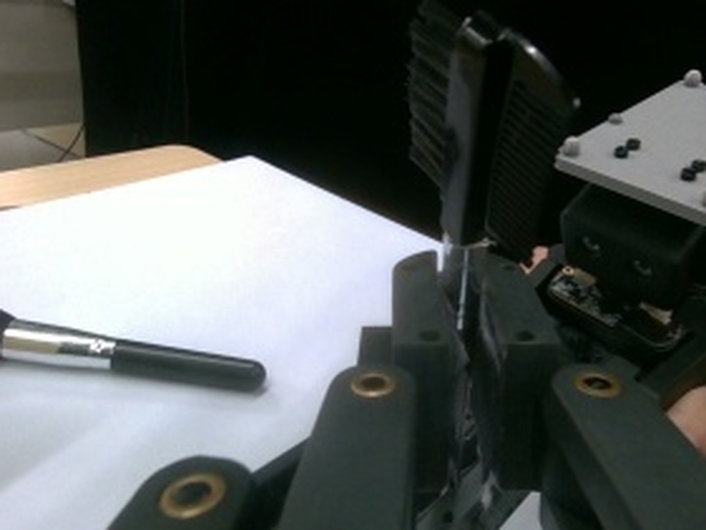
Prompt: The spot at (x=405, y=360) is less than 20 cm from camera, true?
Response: Yes.

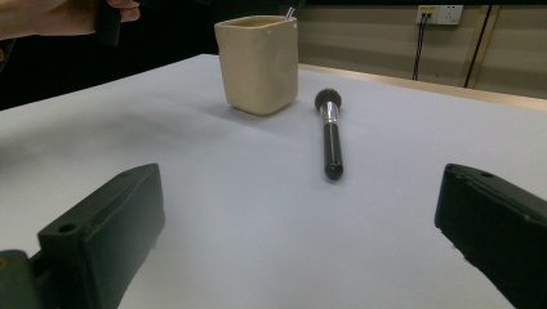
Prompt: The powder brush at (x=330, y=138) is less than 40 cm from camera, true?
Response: Yes.

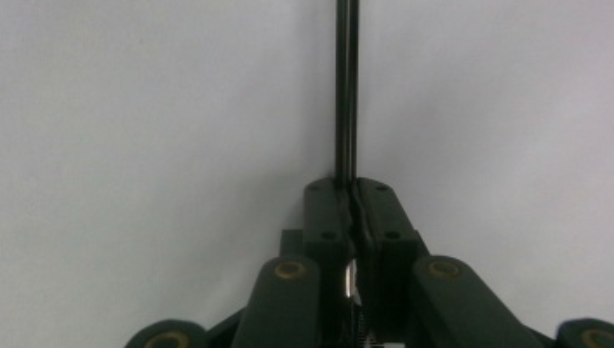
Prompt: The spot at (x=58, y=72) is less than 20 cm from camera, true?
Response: Yes.

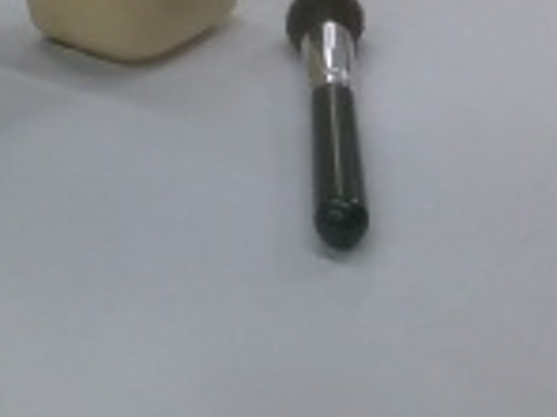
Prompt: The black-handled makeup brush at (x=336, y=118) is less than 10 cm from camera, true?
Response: No.

